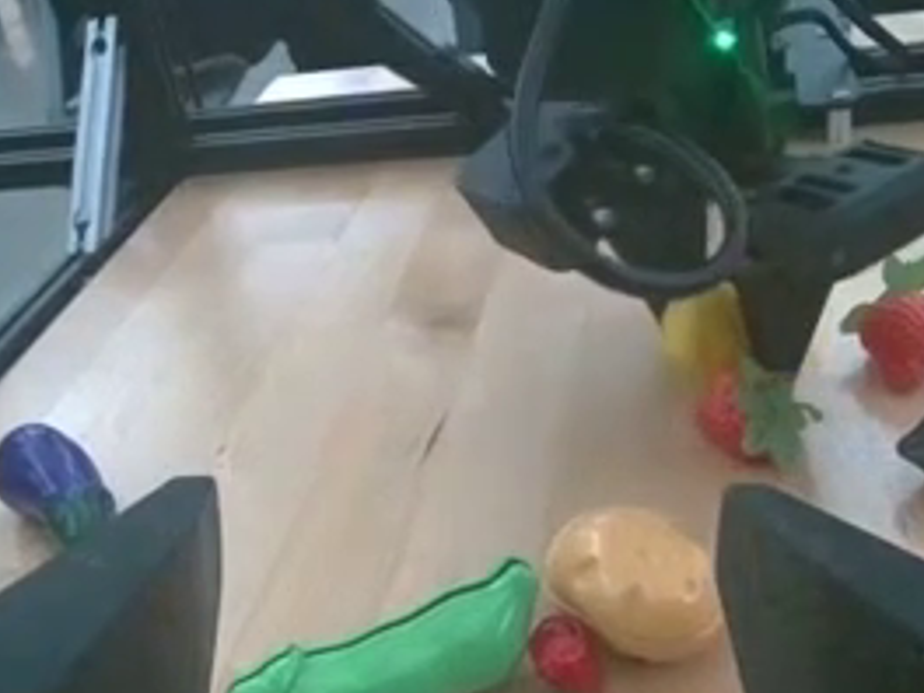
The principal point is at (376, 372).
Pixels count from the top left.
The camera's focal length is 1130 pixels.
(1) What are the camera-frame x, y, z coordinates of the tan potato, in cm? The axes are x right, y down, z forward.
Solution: [7.3, 5.9, 32.2]
